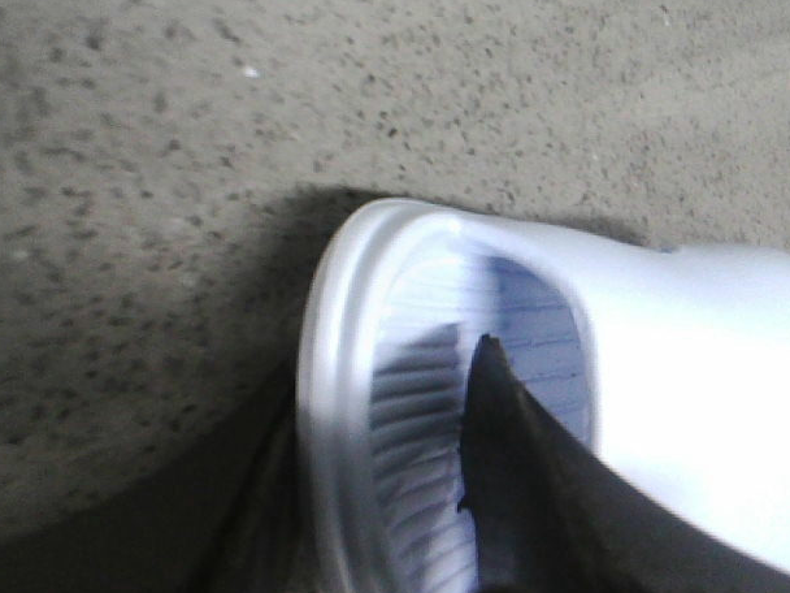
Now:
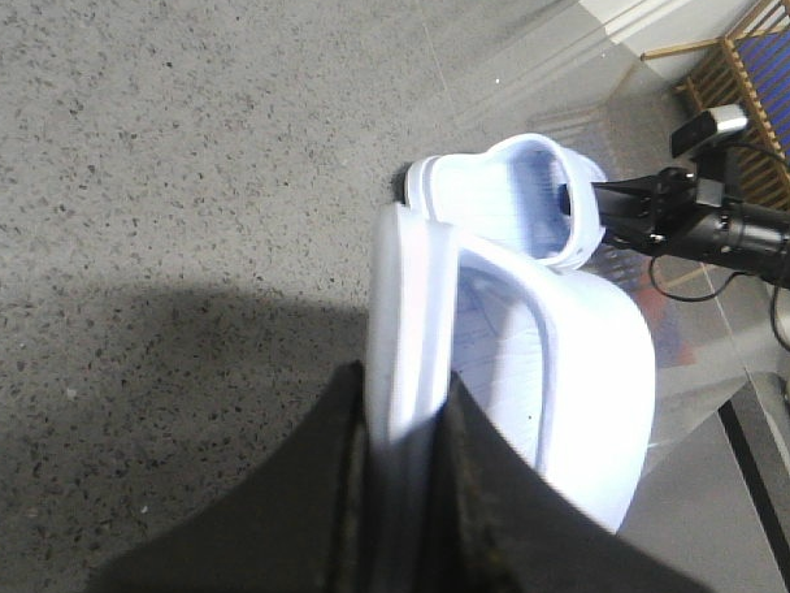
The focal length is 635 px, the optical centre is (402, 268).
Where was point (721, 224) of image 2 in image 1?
out of view
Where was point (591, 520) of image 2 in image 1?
on the gripper
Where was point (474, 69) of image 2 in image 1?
out of view
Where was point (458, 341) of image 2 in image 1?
out of view
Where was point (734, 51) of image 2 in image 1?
out of view
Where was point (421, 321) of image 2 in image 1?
moved
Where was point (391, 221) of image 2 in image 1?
moved
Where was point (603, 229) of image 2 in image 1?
out of view
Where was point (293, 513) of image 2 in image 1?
on the gripper
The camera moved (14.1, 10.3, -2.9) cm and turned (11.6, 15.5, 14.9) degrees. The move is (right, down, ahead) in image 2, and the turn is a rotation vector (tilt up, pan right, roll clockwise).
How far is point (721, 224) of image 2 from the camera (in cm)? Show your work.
Same point in image 1: out of view, so can't triangulate
Depth by eye ≈ 50.5 cm
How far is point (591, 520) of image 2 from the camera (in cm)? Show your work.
Same point in image 1: it moves with the camera, so can't triangulate
Depth by eye ≈ 7.3 cm
